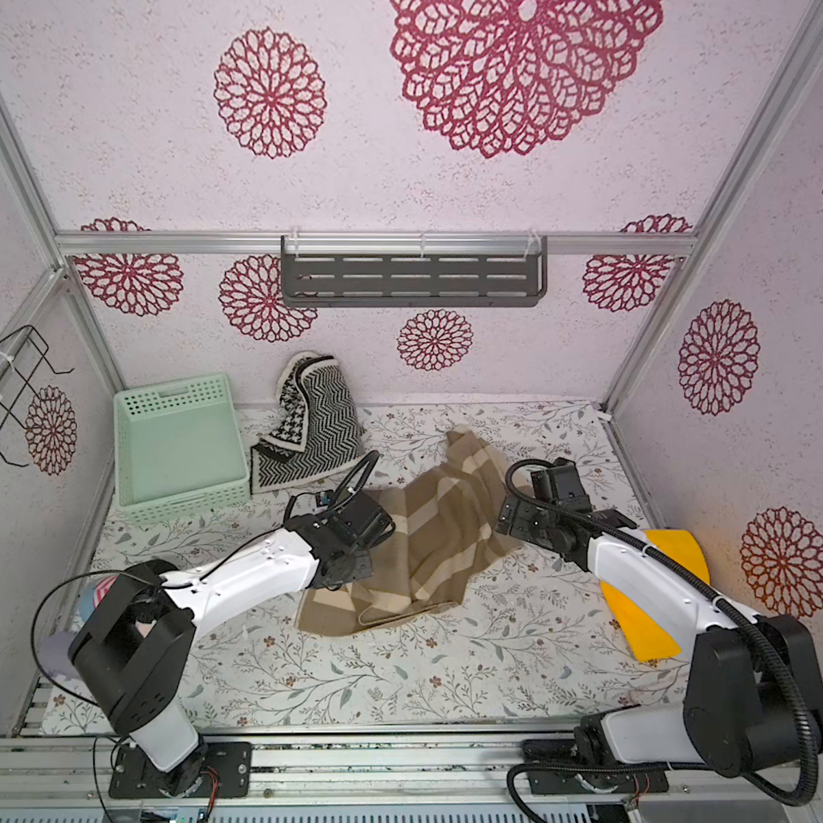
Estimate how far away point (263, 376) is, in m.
1.197
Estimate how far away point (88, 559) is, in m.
1.000
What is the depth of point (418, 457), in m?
1.149
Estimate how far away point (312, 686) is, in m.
0.833
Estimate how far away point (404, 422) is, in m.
1.216
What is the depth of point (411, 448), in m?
1.166
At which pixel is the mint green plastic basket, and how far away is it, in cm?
(188, 424), 123.1 cm
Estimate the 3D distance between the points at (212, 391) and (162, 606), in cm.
81.7
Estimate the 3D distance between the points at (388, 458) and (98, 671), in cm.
77.6
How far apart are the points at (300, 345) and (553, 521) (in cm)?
68.1
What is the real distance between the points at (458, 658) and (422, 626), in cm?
7.8
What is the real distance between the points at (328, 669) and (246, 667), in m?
0.137
